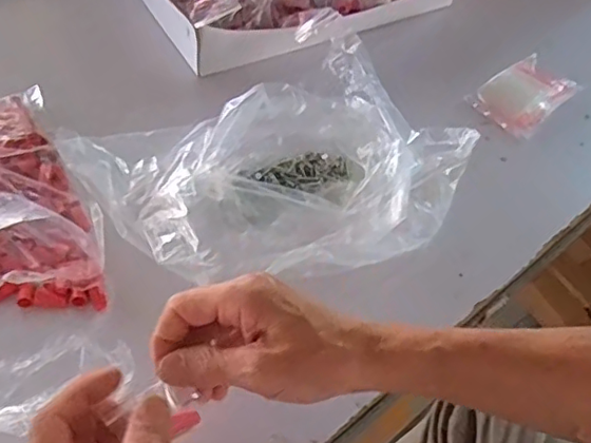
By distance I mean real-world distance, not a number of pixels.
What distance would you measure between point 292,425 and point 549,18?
1.24m

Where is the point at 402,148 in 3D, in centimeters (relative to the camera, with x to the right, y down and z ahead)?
(8.9, -6.1, 51.4)

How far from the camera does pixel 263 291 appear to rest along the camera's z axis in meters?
0.35

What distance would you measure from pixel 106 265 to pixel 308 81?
28.1 centimetres

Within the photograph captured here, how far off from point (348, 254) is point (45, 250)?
0.748 ft

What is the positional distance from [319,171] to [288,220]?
0.230 ft

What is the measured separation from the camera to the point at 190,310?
1.176 ft

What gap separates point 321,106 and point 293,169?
0.209 ft

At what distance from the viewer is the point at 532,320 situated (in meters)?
1.20

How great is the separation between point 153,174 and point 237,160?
2.90 inches

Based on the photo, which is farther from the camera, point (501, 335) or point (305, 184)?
point (305, 184)

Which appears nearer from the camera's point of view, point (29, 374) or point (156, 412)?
point (156, 412)

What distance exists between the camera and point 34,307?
0.46 metres

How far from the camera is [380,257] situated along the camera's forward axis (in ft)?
1.59

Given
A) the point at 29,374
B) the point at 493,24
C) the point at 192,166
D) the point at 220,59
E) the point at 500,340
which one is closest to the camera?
the point at 500,340

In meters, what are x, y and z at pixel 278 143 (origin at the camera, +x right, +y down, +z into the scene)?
(-0.016, -0.072, 0.577)

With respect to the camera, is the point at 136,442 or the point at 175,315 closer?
the point at 136,442

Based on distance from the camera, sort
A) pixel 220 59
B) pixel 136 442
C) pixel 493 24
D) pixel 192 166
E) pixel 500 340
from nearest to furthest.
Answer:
pixel 136 442, pixel 500 340, pixel 192 166, pixel 220 59, pixel 493 24

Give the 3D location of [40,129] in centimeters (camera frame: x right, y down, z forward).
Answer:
(-23.8, -8.6, 57.8)

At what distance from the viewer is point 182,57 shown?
672 mm

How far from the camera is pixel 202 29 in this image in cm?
60.4

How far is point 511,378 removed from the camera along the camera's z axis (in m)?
0.35

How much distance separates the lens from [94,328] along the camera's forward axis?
0.45 metres
